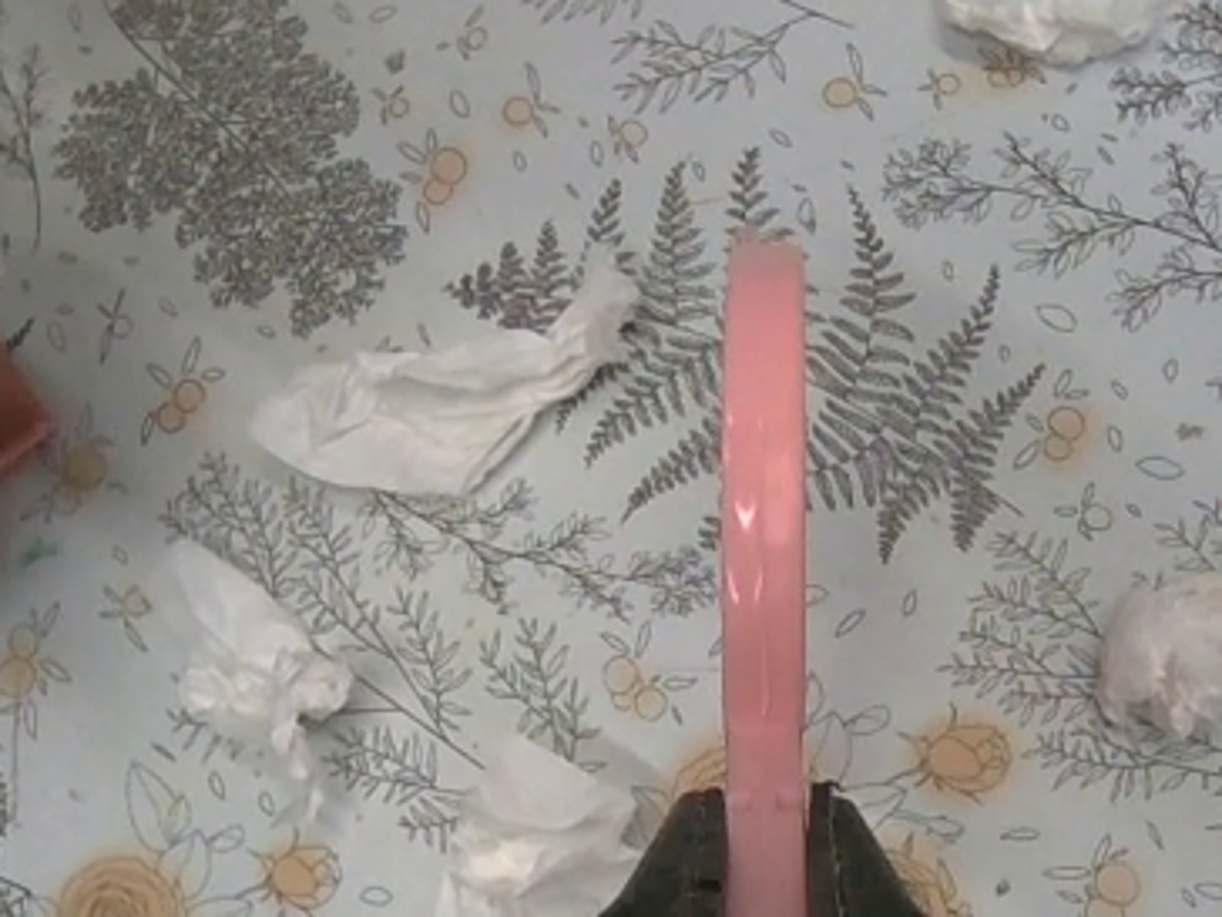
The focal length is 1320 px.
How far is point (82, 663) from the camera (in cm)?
35.9
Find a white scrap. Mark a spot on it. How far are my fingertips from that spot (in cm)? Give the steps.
Where the fingertips would meet: pixel (774, 826), depth ≈ 14.9 cm
White scrap: pixel (417, 421), depth ≈ 33.5 cm
Forward = object depth − fingertip depth = 33.5 − 14.9 = 18.6 cm
Right of the fingertips ≈ -9.2 cm
Down from the fingertips ≈ -7.9 cm
Total distance = √(forward² + right² + down²) = √(18.6² + (-9.2)² + (-7.9)²) = 22.2 cm
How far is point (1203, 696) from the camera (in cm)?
27.1
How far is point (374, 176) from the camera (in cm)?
36.1
